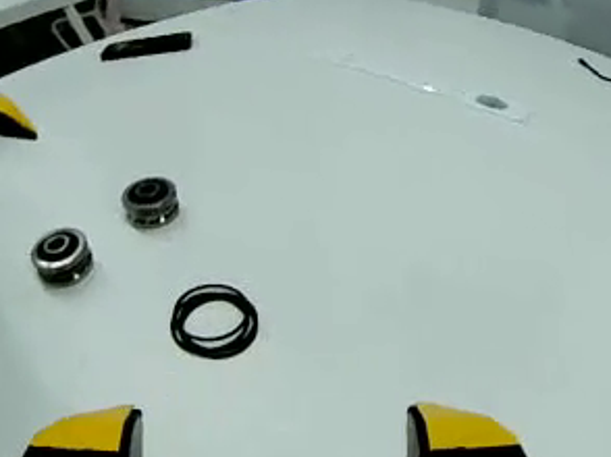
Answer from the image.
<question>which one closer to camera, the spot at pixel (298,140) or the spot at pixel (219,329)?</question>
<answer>spot at pixel (219,329)</answer>
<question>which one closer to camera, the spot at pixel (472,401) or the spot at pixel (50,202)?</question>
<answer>spot at pixel (472,401)</answer>
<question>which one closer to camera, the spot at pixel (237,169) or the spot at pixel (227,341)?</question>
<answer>spot at pixel (227,341)</answer>
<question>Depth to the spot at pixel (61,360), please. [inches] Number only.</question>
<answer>8.4</answer>
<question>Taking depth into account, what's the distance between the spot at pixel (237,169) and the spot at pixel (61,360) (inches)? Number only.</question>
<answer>8.5</answer>
